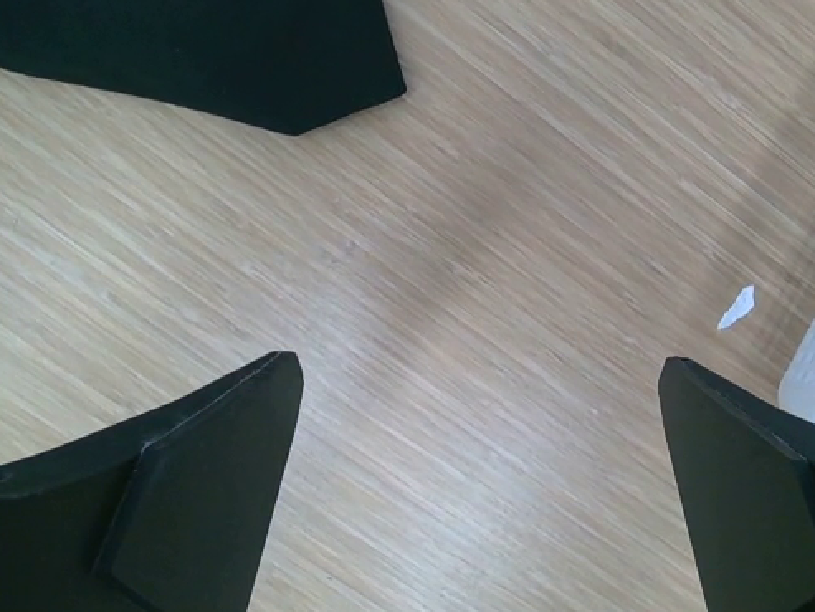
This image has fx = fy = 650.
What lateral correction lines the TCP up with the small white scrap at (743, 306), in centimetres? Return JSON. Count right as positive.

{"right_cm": 14.0}

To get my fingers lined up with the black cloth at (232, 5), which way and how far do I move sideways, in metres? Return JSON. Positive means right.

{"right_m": -0.122}

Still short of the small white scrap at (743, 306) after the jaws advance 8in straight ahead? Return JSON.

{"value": false}

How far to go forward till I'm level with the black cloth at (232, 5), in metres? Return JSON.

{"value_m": 0.223}

